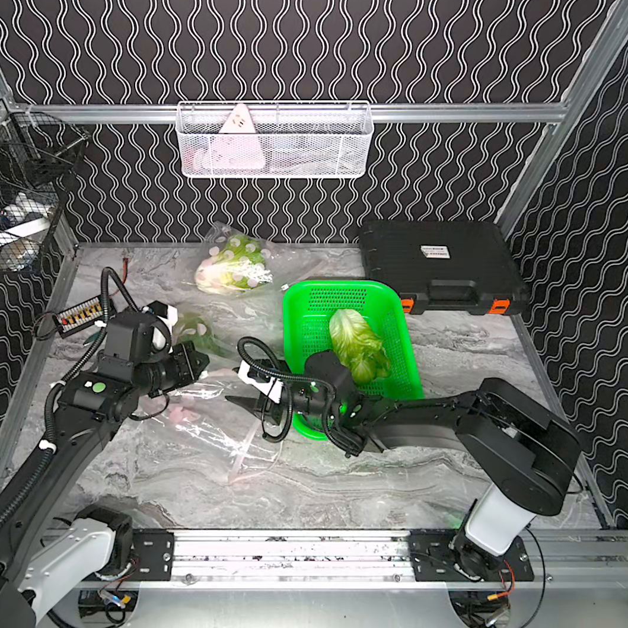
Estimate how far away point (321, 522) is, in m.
0.801
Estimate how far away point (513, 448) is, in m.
0.475
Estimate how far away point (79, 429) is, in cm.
51.3
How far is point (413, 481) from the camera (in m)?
0.845
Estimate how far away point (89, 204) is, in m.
1.173
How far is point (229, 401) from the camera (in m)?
0.792
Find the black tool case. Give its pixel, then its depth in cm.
(434, 267), 110.4 cm
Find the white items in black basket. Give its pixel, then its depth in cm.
(24, 222), 76.5 cm
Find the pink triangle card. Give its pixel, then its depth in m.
(237, 146), 0.881 m
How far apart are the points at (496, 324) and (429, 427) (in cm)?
65.3
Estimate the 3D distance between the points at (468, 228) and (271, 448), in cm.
78.8
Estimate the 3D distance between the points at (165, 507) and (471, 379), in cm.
68.3
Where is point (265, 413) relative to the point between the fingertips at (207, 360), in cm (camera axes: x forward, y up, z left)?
-6.1, -7.7, -10.3
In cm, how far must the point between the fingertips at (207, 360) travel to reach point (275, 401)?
14.6
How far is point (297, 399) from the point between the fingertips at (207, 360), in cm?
17.6
